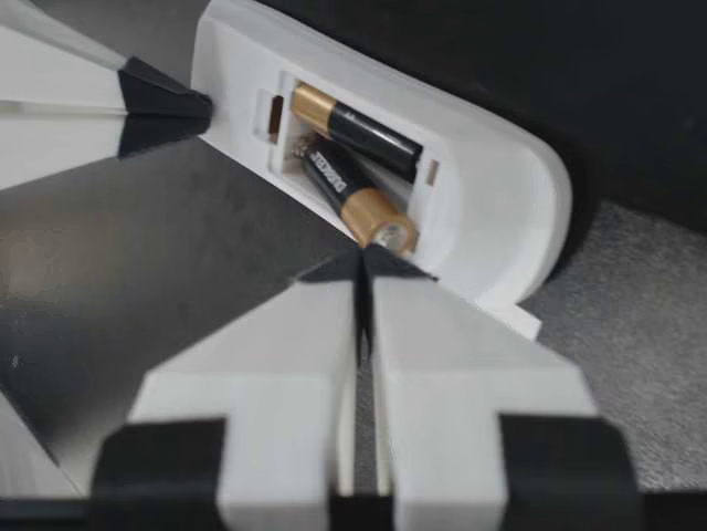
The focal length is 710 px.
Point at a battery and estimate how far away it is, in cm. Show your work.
Pixel: (369, 215)
Endpoints: (336, 210), (370, 180)
Span in pixels = √((370 − 336)² + (210 − 180)²) = 45 px
Real span ≈ 1.2 cm
Distance = focal length × real span ÷ span in pixels = 710 × 1.2 ÷ 45 = 18.9 cm
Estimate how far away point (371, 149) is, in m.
0.189
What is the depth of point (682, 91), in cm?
15.1
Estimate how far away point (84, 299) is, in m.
0.403
